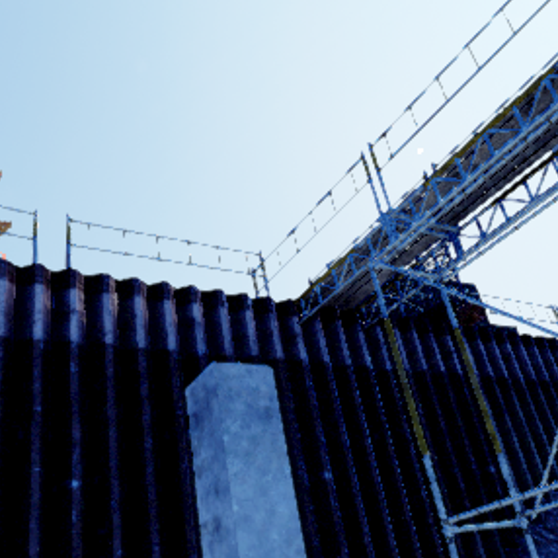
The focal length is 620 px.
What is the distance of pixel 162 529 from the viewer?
8293 mm

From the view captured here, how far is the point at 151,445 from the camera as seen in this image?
8707 mm

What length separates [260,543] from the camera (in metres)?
4.84

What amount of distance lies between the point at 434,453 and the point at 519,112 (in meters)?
6.33

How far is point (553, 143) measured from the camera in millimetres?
8905

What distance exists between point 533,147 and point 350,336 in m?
4.90

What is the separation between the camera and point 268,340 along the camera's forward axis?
10.9 metres

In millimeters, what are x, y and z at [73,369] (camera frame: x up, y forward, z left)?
(-1274, 8690, 2875)

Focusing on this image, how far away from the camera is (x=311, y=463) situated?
10102mm

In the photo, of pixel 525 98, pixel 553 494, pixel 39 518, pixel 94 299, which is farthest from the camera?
pixel 553 494

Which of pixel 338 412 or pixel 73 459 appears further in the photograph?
pixel 338 412

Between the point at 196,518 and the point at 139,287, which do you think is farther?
the point at 139,287

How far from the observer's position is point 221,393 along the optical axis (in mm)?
5374

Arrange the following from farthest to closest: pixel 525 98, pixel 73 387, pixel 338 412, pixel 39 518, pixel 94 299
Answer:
pixel 338 412 > pixel 94 299 > pixel 73 387 > pixel 525 98 > pixel 39 518

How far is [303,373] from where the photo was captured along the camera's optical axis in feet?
35.6

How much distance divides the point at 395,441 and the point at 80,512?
19.1ft

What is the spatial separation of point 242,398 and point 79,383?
159 inches

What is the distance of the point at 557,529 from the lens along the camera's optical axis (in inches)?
465

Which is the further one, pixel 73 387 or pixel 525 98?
pixel 73 387

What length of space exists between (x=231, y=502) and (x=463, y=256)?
660cm

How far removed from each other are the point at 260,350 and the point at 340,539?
3.30m

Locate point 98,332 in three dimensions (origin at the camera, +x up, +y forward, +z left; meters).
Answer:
(-0.80, 9.26, 2.68)

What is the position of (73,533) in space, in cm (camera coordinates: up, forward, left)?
(-313, 759, 252)
